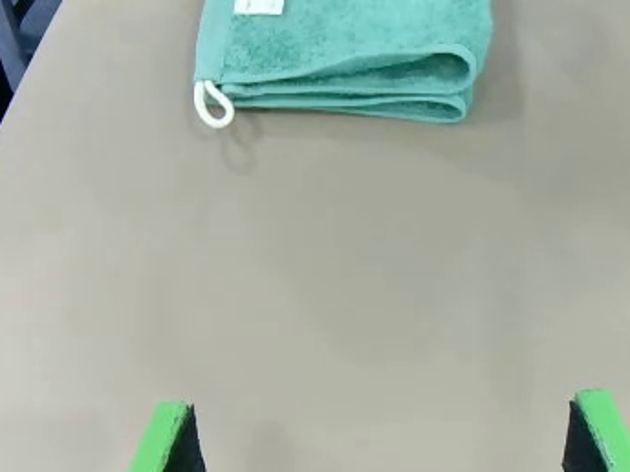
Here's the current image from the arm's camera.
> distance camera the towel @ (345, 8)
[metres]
~0.406 m
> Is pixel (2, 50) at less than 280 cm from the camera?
Yes
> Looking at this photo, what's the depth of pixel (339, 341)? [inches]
~13.5 in
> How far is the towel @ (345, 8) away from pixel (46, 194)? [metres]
~0.219 m
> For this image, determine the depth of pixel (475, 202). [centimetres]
~37.0 cm
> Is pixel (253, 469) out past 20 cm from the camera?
Yes
